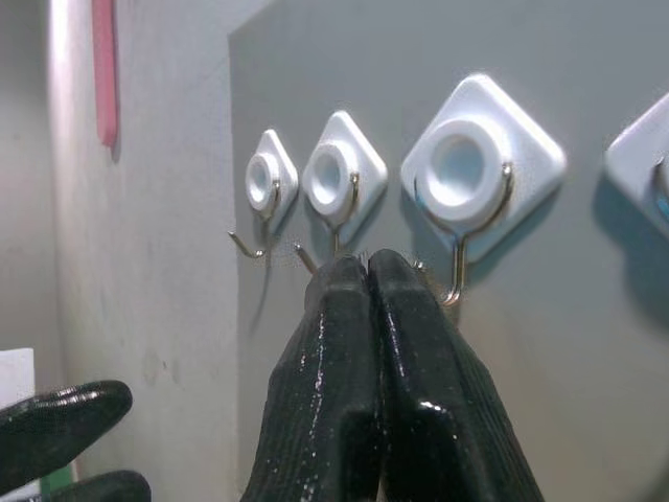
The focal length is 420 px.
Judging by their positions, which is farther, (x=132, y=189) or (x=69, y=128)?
(x=69, y=128)

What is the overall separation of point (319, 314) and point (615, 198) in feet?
0.25

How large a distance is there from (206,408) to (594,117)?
324 mm

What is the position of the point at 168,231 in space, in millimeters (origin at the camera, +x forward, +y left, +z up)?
(392, 154, 14)

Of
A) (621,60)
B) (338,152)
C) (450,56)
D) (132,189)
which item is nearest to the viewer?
(621,60)

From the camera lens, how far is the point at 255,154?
0.727 feet

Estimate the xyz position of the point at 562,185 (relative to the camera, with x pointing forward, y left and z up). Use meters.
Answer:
(0.106, -0.057, 0.015)

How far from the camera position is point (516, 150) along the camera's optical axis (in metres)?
0.11

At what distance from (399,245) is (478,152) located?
46mm

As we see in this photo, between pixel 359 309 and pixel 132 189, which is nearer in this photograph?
pixel 359 309

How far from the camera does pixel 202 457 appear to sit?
0.35 meters

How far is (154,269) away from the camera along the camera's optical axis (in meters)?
0.45

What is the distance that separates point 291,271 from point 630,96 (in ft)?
0.49

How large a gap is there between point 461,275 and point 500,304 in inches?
0.56

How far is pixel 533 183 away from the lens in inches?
4.27

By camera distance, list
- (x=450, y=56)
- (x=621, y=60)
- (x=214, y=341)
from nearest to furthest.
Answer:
(x=621, y=60), (x=450, y=56), (x=214, y=341)

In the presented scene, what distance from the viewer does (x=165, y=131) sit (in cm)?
38.1

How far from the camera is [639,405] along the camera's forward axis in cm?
9.5

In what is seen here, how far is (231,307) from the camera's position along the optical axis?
0.28 metres

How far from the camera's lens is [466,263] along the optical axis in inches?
5.01

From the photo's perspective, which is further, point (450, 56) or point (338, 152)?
point (338, 152)

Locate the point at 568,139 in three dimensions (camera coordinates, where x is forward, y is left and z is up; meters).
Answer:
(0.105, -0.058, 0.027)

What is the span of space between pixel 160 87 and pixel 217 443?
12.22 inches
